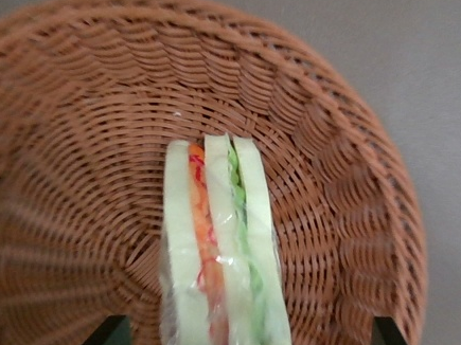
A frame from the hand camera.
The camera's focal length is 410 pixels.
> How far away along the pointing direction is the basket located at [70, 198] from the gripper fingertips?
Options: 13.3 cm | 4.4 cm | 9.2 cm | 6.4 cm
9.2 cm
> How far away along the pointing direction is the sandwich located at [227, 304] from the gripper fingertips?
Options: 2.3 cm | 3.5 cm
2.3 cm
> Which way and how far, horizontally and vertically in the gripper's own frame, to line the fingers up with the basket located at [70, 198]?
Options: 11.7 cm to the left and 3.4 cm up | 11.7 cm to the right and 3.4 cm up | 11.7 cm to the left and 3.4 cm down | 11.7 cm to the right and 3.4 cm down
11.7 cm to the left and 3.4 cm up
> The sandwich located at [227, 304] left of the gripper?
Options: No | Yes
Yes
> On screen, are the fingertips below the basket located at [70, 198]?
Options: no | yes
yes
